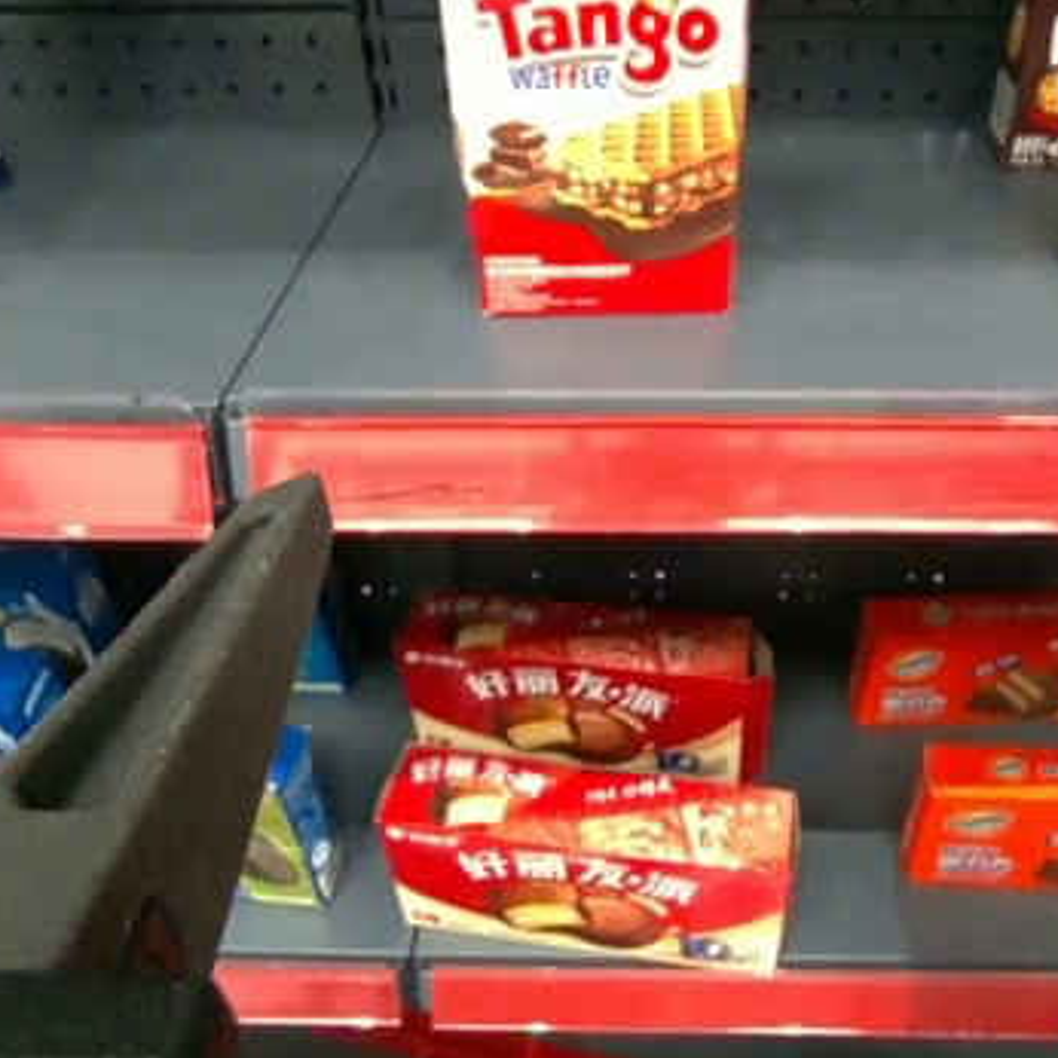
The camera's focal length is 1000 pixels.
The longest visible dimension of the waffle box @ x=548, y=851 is 23 cm.
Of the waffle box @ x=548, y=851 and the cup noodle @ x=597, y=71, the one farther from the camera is the waffle box.
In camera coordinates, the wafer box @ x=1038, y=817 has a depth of 59 cm.
